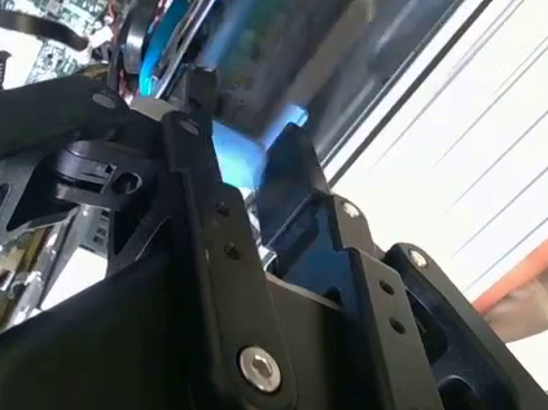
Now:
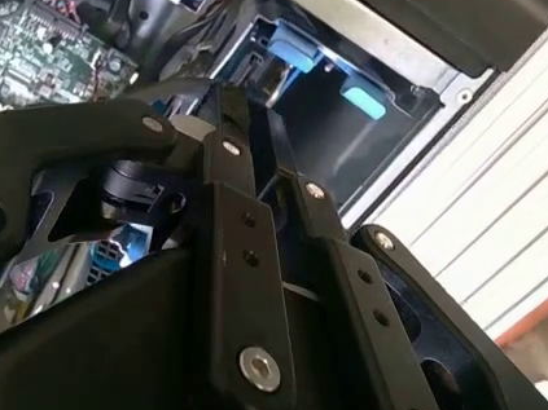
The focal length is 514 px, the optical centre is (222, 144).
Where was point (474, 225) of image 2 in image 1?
[494, 148]
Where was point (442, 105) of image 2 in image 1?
out of view
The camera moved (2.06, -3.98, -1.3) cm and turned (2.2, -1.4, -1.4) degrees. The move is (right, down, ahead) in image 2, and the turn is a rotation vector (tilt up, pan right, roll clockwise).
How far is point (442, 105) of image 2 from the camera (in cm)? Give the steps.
Same point in image 1: out of view, so can't triangulate
Depth ~ 16.9 cm
